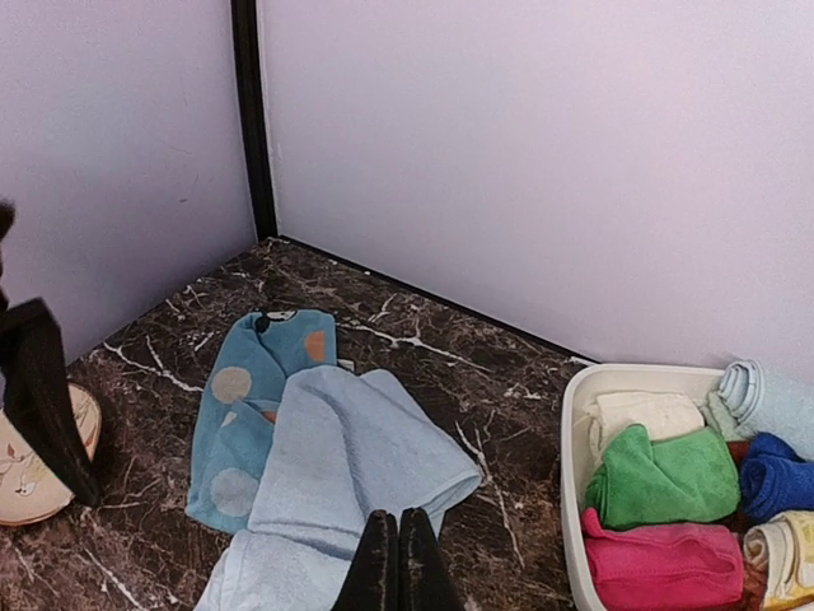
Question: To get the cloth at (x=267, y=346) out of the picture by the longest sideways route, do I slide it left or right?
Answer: right

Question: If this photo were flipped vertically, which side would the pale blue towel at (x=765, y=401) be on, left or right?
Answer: right

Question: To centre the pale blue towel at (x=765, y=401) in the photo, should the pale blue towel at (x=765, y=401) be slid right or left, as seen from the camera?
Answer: left

